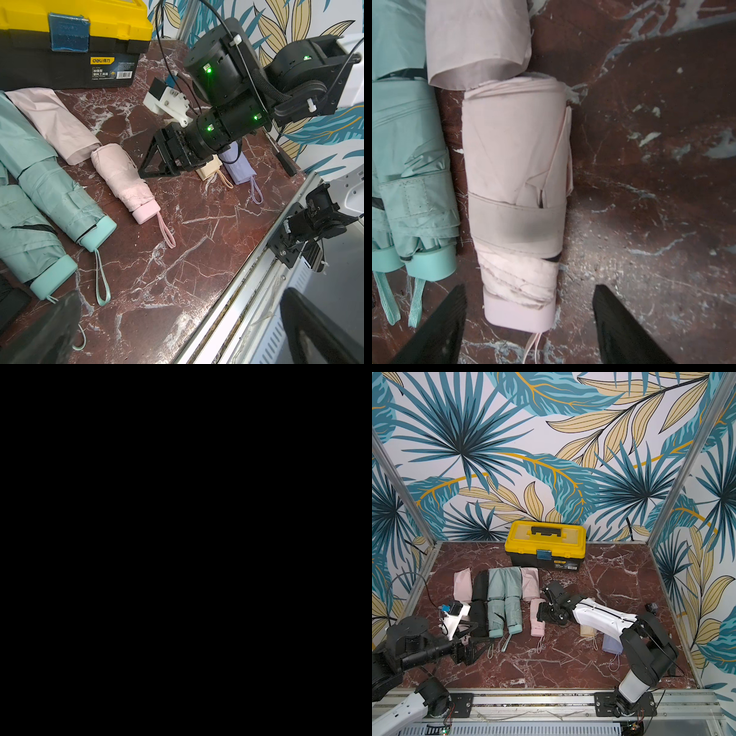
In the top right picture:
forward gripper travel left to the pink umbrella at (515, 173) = 0.04 meters
